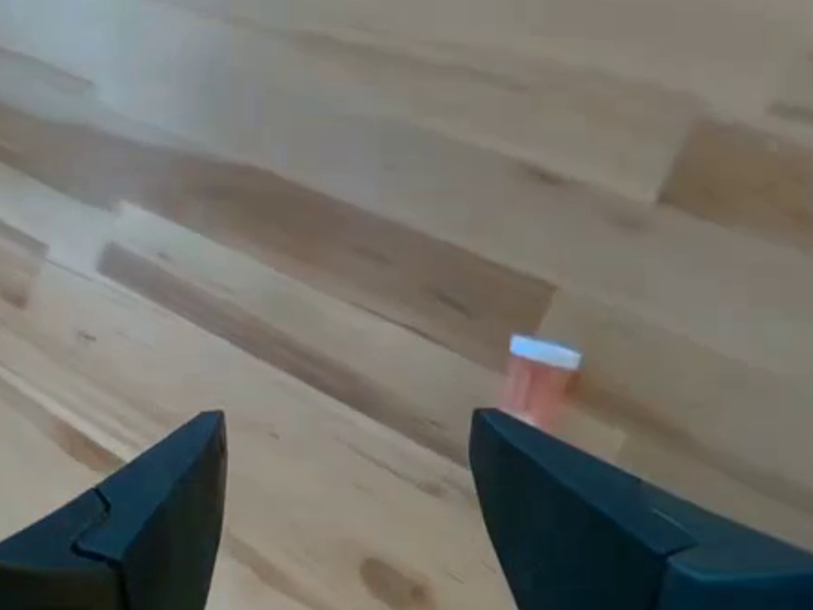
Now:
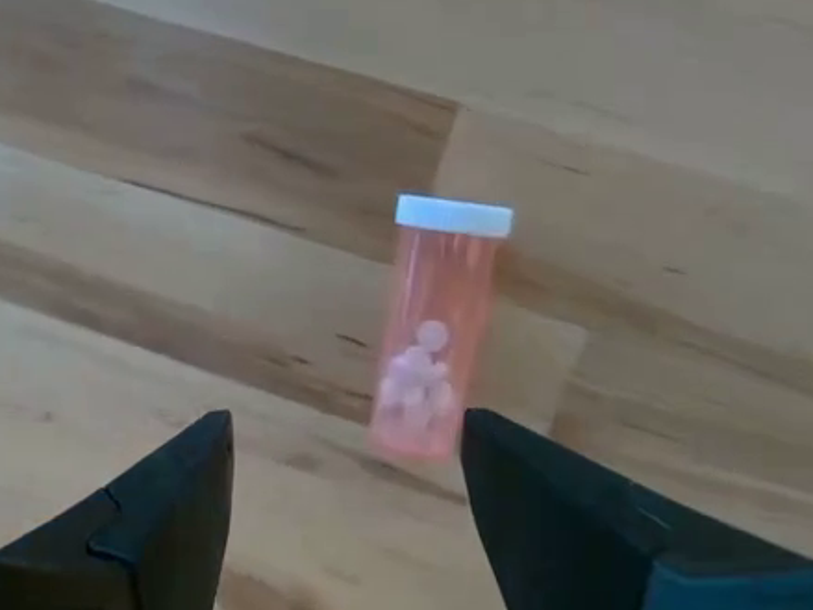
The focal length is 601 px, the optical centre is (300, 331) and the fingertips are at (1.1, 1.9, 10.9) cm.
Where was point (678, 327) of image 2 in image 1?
[690, 442]
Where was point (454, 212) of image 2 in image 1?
[545, 350]
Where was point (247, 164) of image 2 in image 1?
[421, 303]
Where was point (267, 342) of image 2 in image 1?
[415, 409]
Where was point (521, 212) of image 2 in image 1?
[588, 356]
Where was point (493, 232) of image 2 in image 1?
[567, 366]
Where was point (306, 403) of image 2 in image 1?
[436, 451]
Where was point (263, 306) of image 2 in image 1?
[418, 387]
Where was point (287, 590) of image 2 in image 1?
[408, 575]
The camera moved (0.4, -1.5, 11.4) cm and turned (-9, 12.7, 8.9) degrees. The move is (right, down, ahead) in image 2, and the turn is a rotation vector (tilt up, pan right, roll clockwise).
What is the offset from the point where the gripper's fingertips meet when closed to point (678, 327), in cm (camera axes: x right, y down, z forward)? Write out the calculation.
Same point in image 1: (690, 442)
Lens distortion: small
With the camera's turn undone = (690, 442) rotated by (9, -12.7, -8.9) degrees = (524, 295)
Parallax in x = 524 − 678 = -154 px
Pixels from centre = 524 − 300 = 224 px
Depth = (focal length × move right − pixels from centre × move ahead) / parallax = (601 × 0.4 − 224 × 11.4) / (-154) = (240.4 − 2553.6) / (-154) = -2313.2 / (-154) = 15.0 cm
Right of the camera = (x − centre x) × depth / focal length = (678 − 300) × 15.0 / 601 = 9.4 cm
Down from the camera = (y − centre y) × depth / focal length = (327 − 331) × 15.0 / 601 = -0.1 cm
Offset = (right, down, depth) − fingertips = (9.4, -0.1, 15.0) − (1.1, 1.9, 10.9) = (8.3, -2.0, 4.1) cm
Would closing now pinch that exact spot? no
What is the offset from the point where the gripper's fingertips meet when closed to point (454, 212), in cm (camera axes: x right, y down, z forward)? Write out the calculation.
Same point in image 1: (545, 350)
Lens distortion: small
With the camera's turn undone = (545, 350) rotated by (9, -12.7, -8.9) degrees = (395, 231)
Parallax in x = 395 − 454 = -59 px
Pixels from centre = 395 − 300 = 95 px
Depth = (focal length × move right − pixels from centre × move ahead) / parallax = (601 × 0.4 − 95 × 11.4) / (-59) = (240.4 − 1083) / (-59) = -842.6 / (-59) = 14.3 cm
Right of the camera = (x − centre x) × depth / focal length = (454 − 300) × 14.3 / 601 = 3.7 cm
Down from the camera = (y − centre y) × depth / focal length = (212 − 331) × 14.3 / 601 = -2.8 cm
Offset = (right, down, depth) − fingertips = (3.7, -2.8, 14.3) − (1.1, 1.9, 10.9) = (2.6, -4.7, 3.4) cm
Would closing now pinch that exact spot? no
